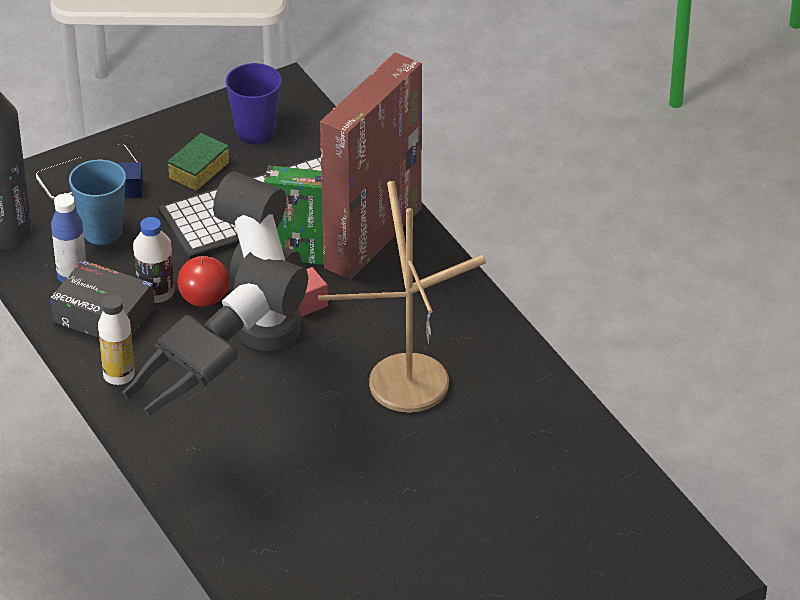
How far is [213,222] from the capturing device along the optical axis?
173.35 inches

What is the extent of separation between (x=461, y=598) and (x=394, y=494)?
216 mm

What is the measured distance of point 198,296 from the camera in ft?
13.921

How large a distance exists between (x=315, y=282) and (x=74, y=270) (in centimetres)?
36.8

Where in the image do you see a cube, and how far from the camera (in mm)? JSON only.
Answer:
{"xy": [133, 179], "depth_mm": 4446}

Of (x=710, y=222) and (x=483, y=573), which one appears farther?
(x=710, y=222)

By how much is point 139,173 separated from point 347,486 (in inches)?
28.69

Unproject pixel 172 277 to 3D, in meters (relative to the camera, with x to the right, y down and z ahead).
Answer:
(-0.348, -0.034, 4.286)

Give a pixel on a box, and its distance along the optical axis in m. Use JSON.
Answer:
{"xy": [369, 159], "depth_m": 4.224}

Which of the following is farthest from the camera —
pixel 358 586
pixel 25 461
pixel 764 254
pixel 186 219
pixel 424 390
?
pixel 764 254

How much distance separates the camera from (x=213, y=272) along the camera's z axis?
4.244 meters

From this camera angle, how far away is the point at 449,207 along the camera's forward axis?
5500mm

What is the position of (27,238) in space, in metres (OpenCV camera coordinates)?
(-0.584, -0.096, 4.398)

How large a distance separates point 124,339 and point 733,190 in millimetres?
1802

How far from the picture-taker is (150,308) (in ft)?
14.011

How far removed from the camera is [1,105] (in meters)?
4.224

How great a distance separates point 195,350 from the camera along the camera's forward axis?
3933mm

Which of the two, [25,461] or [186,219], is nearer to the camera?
[186,219]

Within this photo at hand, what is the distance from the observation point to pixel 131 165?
446.9 cm
